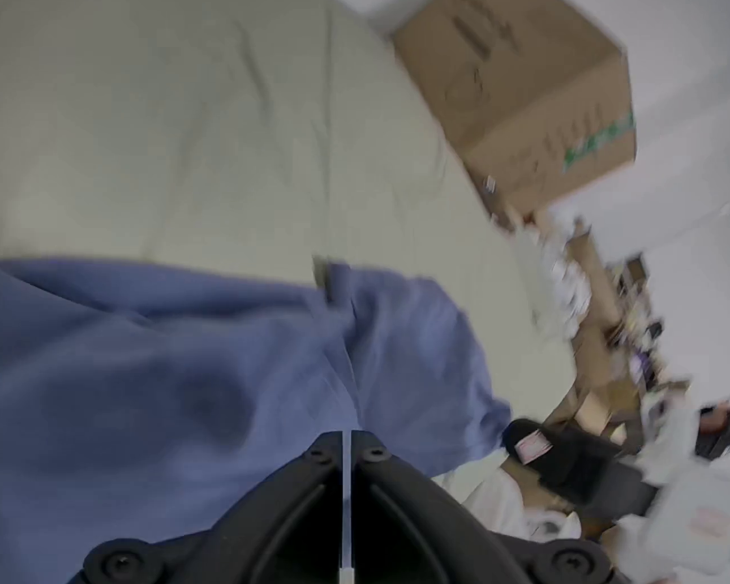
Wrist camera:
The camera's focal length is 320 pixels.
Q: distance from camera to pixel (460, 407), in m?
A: 0.261
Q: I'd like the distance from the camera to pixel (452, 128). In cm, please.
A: 71.2
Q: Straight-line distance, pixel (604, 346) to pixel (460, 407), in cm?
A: 148.1
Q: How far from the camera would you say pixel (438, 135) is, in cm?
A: 66.8
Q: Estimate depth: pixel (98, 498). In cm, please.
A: 8.8
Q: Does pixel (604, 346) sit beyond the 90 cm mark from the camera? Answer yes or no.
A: Yes.
